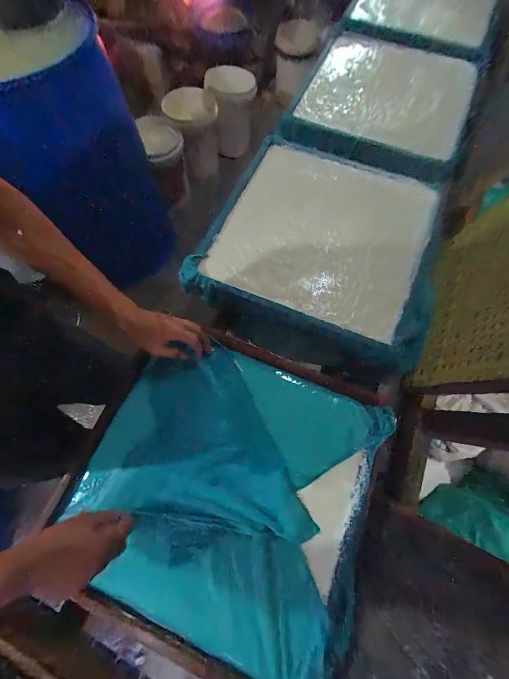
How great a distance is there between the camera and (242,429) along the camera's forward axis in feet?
1.642

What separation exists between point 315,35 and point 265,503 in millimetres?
2061

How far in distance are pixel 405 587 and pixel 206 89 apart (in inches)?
81.60

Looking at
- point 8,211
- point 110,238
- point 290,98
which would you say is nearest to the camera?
point 8,211

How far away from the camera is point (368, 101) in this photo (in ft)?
2.682

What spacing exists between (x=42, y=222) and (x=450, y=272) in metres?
0.765

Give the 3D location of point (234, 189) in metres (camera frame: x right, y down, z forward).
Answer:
(-0.053, -0.390, 0.667)

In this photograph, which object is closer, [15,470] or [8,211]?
[8,211]

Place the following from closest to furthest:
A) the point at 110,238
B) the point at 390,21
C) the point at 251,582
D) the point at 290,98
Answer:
the point at 251,582 → the point at 110,238 → the point at 390,21 → the point at 290,98

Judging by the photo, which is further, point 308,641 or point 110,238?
point 110,238

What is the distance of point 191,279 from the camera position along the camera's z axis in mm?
602

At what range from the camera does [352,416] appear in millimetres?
497

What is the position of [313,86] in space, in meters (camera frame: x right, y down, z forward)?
(0.191, -0.826, 0.840)

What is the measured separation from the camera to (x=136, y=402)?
50.4 centimetres

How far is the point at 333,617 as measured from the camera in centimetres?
40.5

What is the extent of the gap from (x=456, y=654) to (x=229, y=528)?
34.6 centimetres

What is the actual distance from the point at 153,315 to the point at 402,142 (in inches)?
41.33

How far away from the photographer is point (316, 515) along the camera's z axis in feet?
1.489

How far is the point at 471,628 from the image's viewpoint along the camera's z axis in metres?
0.352

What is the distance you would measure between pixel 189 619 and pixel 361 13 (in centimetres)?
193.2

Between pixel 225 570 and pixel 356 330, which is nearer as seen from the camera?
pixel 225 570

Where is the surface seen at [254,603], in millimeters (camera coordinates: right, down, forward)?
(0, 420, 409)

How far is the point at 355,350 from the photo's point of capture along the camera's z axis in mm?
563
